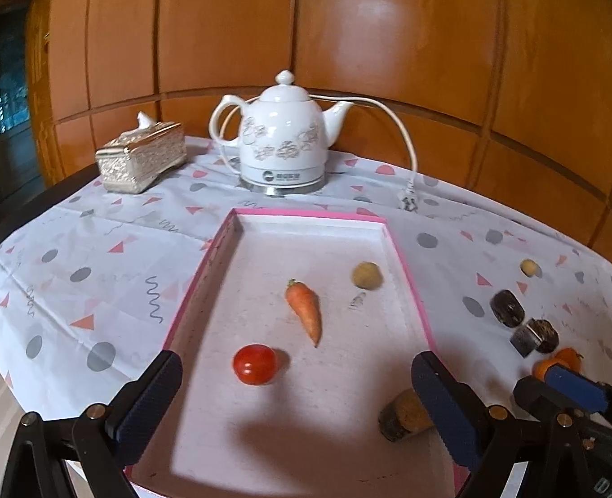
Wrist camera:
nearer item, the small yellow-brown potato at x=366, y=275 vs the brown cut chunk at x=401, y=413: The brown cut chunk
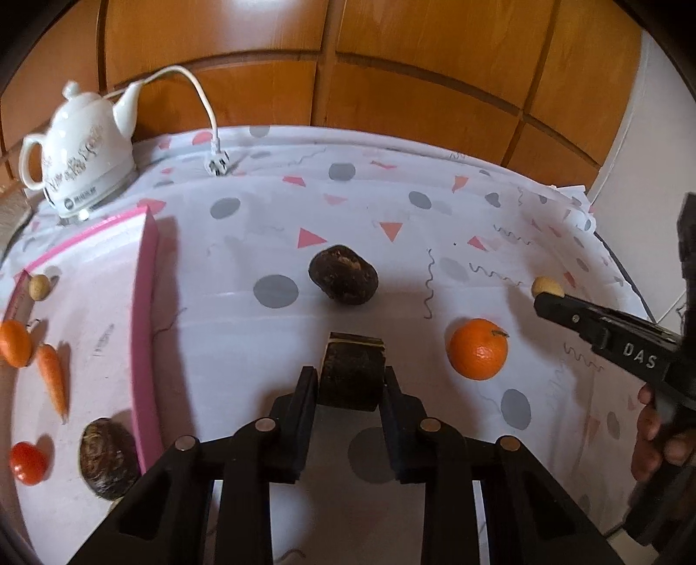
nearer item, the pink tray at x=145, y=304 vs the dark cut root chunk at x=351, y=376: The dark cut root chunk
